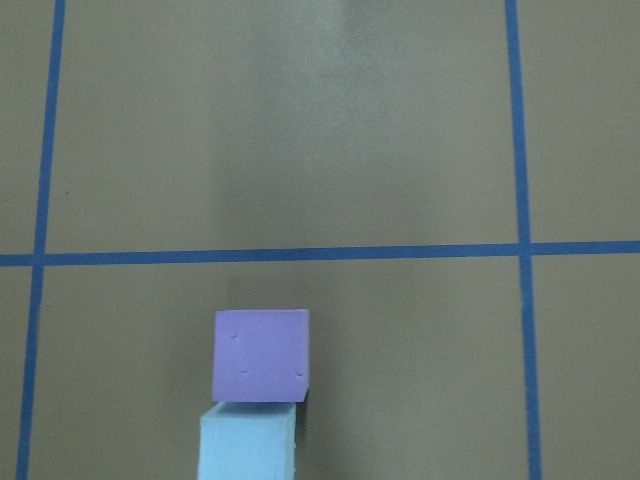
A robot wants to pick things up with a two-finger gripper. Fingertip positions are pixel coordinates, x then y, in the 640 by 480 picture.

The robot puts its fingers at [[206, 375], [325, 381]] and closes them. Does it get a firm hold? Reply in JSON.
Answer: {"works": true}

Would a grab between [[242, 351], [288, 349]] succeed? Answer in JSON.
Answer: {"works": false, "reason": "too_narrow"}

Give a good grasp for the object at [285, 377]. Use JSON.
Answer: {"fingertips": [[210, 350], [321, 350]]}

